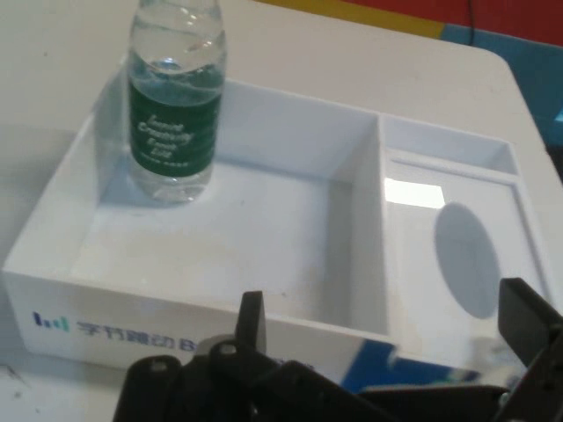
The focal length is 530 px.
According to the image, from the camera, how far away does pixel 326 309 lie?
36.6cm

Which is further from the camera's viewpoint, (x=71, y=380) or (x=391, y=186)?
(x=391, y=186)

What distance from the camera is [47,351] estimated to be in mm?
303

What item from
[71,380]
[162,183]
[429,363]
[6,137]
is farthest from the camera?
[6,137]

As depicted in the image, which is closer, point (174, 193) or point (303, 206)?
point (174, 193)

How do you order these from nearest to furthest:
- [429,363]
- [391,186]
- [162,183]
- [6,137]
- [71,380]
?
[429,363] → [71,380] → [391,186] → [162,183] → [6,137]

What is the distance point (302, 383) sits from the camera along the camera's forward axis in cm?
10.9

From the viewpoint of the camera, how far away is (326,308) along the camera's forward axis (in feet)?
1.203

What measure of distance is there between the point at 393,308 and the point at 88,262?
7.87 inches

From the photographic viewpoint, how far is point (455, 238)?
33.6cm

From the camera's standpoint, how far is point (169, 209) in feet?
1.307

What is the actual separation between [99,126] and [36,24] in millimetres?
251

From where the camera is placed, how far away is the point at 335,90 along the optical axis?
0.556 meters

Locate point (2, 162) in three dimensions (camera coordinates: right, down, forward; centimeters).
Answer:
(-20.9, -3.6, 40.0)

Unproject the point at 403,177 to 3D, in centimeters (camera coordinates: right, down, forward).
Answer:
(8.3, -2.2, 36.3)

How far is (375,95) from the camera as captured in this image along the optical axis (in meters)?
0.565

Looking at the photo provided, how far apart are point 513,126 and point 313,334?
41.6 cm

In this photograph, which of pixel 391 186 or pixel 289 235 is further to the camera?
pixel 289 235

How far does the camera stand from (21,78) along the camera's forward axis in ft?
1.538

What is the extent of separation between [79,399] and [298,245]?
0.588 ft

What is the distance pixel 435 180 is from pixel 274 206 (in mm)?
125

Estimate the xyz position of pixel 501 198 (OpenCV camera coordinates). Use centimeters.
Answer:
(15.1, -0.8, 36.9)

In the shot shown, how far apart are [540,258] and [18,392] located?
1.029 feet
